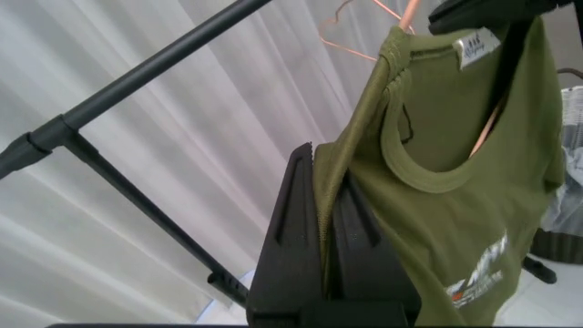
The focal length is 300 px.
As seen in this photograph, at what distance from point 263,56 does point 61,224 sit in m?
0.880

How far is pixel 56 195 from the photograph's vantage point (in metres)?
0.916

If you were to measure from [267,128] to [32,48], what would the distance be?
2.392 feet

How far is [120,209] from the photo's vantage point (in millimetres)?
1027

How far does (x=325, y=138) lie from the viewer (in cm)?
130.0

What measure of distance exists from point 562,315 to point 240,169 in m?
1.135

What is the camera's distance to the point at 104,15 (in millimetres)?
790

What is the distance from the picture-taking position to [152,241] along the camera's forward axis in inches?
44.14

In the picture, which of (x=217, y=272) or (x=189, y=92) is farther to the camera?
(x=189, y=92)

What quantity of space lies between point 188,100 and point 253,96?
0.236 m

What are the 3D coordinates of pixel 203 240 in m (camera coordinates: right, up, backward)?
(-0.357, -0.319, -1.249)

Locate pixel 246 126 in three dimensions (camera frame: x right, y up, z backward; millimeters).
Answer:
(-160, 152, -1139)

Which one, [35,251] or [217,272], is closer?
[217,272]

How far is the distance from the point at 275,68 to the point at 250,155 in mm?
355

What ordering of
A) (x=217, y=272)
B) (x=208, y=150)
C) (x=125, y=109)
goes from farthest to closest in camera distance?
1. (x=208, y=150)
2. (x=125, y=109)
3. (x=217, y=272)

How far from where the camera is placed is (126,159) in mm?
985

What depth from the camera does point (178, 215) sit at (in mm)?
1157

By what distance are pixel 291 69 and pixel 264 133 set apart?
0.872 ft

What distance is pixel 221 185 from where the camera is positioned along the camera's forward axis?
1172 mm

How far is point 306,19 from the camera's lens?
3.497 ft

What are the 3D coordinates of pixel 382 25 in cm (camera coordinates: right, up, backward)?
(40.6, 60.3, -125.9)

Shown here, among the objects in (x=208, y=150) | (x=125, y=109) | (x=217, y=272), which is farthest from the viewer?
(x=208, y=150)
